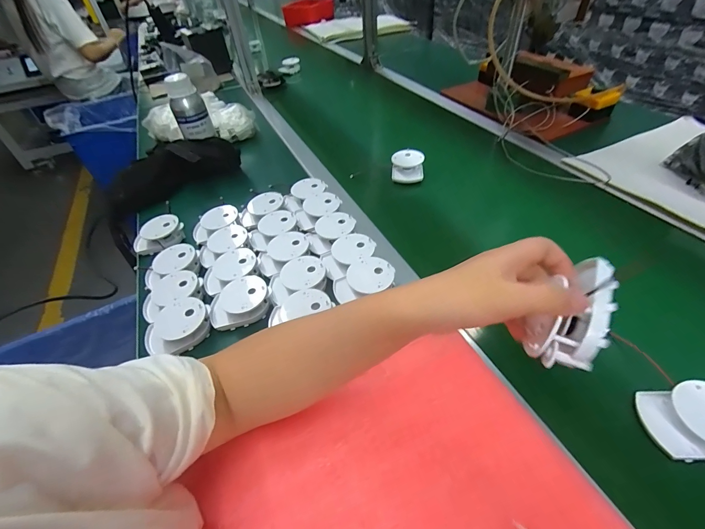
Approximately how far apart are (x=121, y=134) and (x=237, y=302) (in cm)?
154.6

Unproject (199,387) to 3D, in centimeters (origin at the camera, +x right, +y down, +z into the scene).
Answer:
(-12.1, 9.7, 26.7)

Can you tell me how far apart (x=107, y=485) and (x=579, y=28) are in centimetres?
272.5

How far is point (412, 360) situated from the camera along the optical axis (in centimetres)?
37.2

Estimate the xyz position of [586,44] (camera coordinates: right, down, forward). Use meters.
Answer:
(1.319, -1.239, 1.906)

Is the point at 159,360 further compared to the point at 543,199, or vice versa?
the point at 543,199

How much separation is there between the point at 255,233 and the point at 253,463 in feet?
1.16

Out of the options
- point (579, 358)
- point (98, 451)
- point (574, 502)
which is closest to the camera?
point (98, 451)

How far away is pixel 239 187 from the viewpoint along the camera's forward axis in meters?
0.79

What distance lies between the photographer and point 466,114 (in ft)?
2.96

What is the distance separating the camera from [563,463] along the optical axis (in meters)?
0.29

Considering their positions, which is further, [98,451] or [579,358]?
[579,358]

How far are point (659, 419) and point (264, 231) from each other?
0.54 meters

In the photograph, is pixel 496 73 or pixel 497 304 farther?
pixel 496 73

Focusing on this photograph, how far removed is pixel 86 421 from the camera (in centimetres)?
20.1

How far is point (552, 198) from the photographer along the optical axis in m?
0.80

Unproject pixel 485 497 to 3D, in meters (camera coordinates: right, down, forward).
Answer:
(0.110, 0.193, 0.280)

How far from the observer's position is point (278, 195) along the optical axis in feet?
1.98

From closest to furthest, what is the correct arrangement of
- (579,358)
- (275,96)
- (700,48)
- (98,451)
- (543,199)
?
1. (98,451)
2. (579,358)
3. (543,199)
4. (275,96)
5. (700,48)

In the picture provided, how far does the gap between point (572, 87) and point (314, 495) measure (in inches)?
37.58

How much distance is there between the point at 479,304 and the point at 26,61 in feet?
9.56

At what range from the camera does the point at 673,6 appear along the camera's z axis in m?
1.50

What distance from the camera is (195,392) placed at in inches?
10.37
